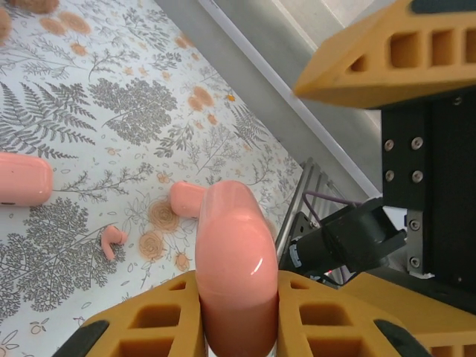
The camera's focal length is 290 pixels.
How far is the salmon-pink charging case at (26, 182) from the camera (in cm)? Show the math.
True span ≈ 4.2 cm
Endpoints: (26, 155), (26, 205)
Apparent span = 205 − 155 = 50 px
Depth = focal length × true span ÷ apparent span = 290 × 4.2 ÷ 50 = 24.4 cm
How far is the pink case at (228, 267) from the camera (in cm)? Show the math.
True span ≈ 2.0 cm
Endpoints: (195, 276), (275, 255)
Apparent span = √((275 − 195)² + (276 − 255)²) = 83 px
Depth = focal length × true span ÷ apparent span = 290 × 2.0 ÷ 83 = 7.0 cm
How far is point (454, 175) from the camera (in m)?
0.12
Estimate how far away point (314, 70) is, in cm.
8.9
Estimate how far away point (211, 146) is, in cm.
46.9
